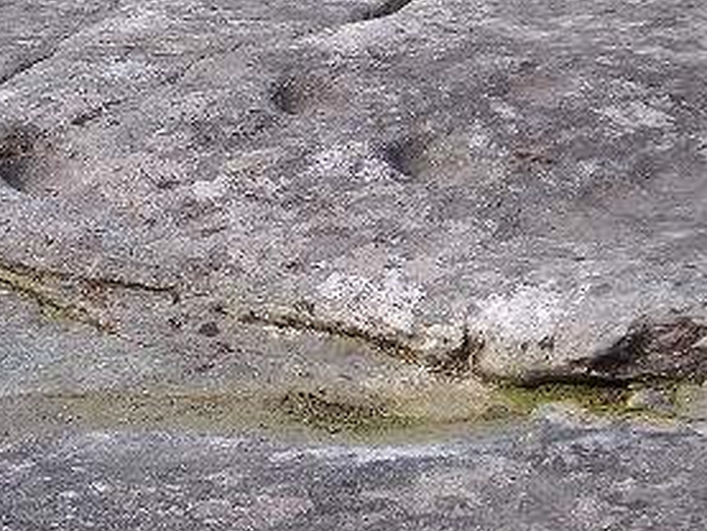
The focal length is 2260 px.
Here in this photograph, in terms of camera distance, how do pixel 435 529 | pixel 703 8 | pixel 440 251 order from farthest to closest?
1. pixel 703 8
2. pixel 440 251
3. pixel 435 529

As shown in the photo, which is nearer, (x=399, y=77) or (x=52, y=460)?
(x=52, y=460)

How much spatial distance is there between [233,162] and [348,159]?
0.11 metres

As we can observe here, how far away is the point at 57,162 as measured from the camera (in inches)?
85.7

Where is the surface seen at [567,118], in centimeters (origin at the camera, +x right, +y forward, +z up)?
(20, 216, 14)

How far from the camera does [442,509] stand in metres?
1.63

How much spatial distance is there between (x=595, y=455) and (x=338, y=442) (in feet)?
0.67

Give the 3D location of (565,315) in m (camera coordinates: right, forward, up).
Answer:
(0.17, 1.82, -0.04)

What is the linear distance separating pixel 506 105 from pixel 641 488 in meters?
0.63

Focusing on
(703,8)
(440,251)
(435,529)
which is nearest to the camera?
(435,529)

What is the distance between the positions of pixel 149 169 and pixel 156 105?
0.12 m

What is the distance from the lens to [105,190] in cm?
211

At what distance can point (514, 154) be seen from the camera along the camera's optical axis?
2.10 m

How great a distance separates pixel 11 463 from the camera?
5.61ft

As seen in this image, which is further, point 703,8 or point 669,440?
point 703,8

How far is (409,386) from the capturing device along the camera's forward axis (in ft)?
6.08

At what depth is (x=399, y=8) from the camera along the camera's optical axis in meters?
2.52

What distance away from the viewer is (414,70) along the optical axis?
89.2 inches

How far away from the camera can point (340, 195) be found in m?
2.04

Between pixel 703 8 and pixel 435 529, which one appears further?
pixel 703 8

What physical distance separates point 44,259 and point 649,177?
21.7 inches

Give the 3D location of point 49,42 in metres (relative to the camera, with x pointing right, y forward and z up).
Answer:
(-0.33, 2.43, 0.24)

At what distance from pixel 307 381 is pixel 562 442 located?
25cm
